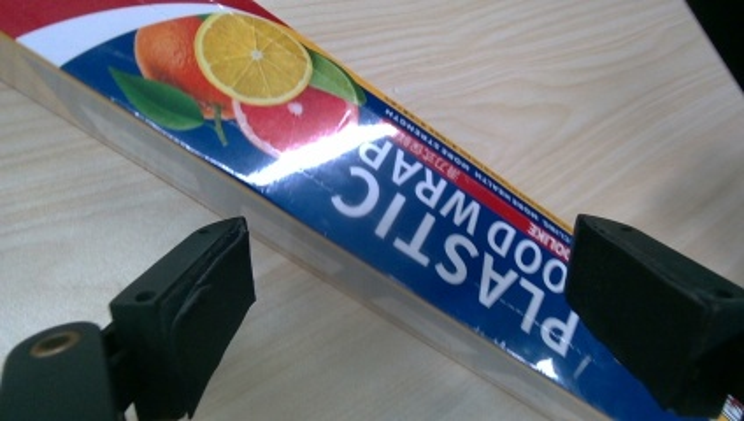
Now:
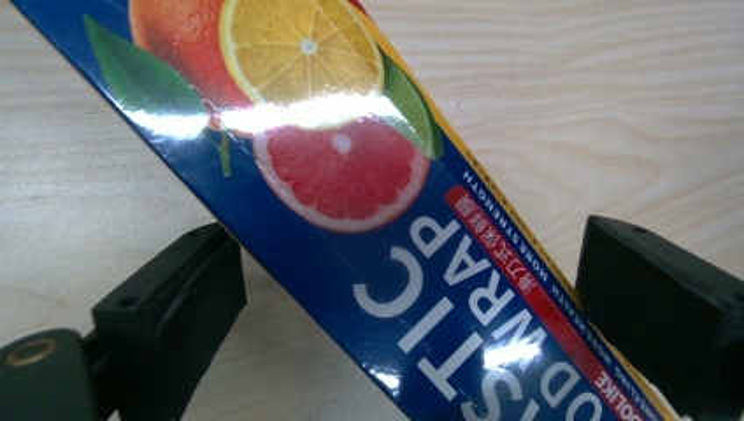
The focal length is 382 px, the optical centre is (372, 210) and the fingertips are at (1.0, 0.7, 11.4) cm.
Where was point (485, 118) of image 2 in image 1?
[417, 96]
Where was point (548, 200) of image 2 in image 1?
[486, 148]
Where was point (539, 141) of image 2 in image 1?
[464, 106]
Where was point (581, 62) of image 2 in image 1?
[480, 43]
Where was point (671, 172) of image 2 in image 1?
[579, 110]
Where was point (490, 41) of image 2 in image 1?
[405, 41]
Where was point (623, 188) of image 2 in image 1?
[545, 128]
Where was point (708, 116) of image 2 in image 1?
[595, 63]
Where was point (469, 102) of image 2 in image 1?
[401, 87]
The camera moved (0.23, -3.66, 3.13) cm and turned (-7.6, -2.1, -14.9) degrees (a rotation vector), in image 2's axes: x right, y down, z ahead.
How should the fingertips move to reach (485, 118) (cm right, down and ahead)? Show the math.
In image 1: (417, 96)
Lens distortion: small
Corrected for the turn = (417, 96) rotated by (7.6, 2.1, 14.9) degrees = (470, 56)
Parallax in y = 56 - 118 = -62 px
Pixels from centre = 56 - 210 = -154 px
Depth = (focal length * move down - pixels from centre * move ahead) / parallax = (382 * (-3.66) - (-154) * 3.13) / (-62) = (-1398.12 - (-482.02)) / (-62) = -916.1 / (-62) = 14.8 cm
Right of the camera = (x - centre x) * depth / focal length = (485 - 372) * 14.8 / 382 = 4.4 cm
Down from the camera = (y - centre y) * depth / focal length = (118 - 210) * 14.8 / 382 = -3.6 cm
Offset = (right, down, depth) - fingertips = (4.4, -3.6, 14.8) - (1.0, 0.7, 11.4) = (3.4, -4.3, 3.4) cm
Would closing now pinch that exact spot? no
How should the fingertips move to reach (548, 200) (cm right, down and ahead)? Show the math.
In image 1: (486, 148)
Lens distortion: small
Corrected for the turn = (486, 148) rotated by (7.6, 2.1, 14.9) degrees = (524, 129)
Parallax in y = 129 - 200 = -71 px
Pixels from centre = 129 - 210 = -81 px
Depth = (focal length * move down - pixels from centre * move ahead) / parallax = (382 * (-3.66) - (-81) * 3.13) / (-71) = (-1398.12 - (-253.53)) / (-71) = -1144.59 / (-71) = 16.1 cm
Right of the camera = (x - centre x) * depth / focal length = (548 - 372) * 16.1 / 382 = 7.4 cm
Down from the camera = (y - centre y) * depth / focal length = (200 - 210) * 16.1 / 382 = -0.4 cm
Offset = (right, down, depth) - fingertips = (7.4, -0.4, 16.1) - (1.0, 0.7, 11.4) = (6.4, -1.1, 4.7) cm
Would closing now pinch that exact spot? no
